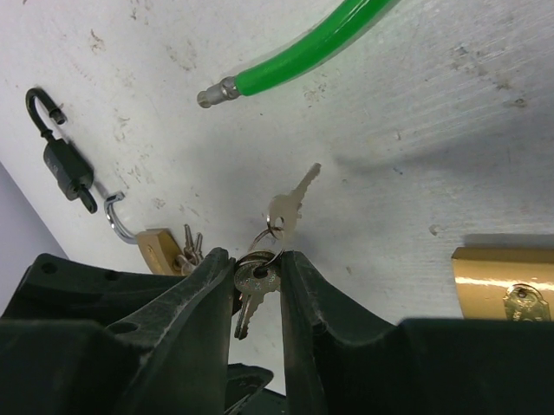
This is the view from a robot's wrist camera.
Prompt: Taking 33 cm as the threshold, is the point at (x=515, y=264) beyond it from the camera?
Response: No

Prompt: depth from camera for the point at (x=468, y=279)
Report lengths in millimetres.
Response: 153 mm

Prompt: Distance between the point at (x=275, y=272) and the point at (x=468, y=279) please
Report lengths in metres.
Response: 0.078 m

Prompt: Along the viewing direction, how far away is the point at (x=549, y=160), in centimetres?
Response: 12.7 cm

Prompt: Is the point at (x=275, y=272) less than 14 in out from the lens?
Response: Yes

